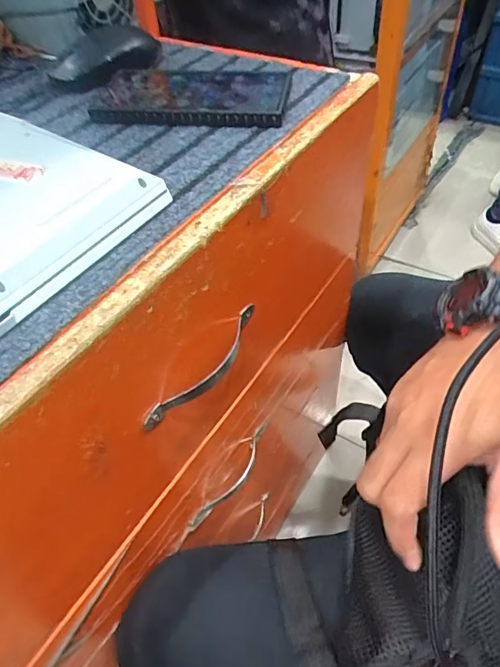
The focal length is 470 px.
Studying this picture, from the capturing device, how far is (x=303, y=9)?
72.9 centimetres

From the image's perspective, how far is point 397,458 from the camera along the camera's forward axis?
27.7cm

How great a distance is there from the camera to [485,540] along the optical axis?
0.26m

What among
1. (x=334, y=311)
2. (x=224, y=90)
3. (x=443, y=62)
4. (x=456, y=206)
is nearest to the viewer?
(x=224, y=90)

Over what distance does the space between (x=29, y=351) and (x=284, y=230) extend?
0.23 m

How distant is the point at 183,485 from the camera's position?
428 millimetres

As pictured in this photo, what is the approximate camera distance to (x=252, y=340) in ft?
1.44

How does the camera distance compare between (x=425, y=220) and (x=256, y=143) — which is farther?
(x=425, y=220)

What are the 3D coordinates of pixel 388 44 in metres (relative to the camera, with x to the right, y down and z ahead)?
(0.257, -0.538, 0.874)

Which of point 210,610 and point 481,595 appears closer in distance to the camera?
point 481,595

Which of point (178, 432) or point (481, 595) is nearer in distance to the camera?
point (481, 595)

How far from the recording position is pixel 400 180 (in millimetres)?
1256

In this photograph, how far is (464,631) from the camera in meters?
0.24

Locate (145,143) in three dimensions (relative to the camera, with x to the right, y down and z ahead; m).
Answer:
(-0.084, -0.153, 0.378)

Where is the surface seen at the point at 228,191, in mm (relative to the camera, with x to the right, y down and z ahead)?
(-15, -99, 329)

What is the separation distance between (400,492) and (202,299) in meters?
0.18

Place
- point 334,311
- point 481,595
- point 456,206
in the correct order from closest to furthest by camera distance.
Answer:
point 481,595 → point 334,311 → point 456,206

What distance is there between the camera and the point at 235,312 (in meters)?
0.39

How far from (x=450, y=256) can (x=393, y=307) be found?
1109 mm

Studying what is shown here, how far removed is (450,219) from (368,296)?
3.733 feet

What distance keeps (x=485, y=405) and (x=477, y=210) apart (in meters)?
1.55

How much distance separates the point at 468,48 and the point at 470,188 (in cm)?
79.1

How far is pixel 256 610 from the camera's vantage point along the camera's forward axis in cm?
34.6
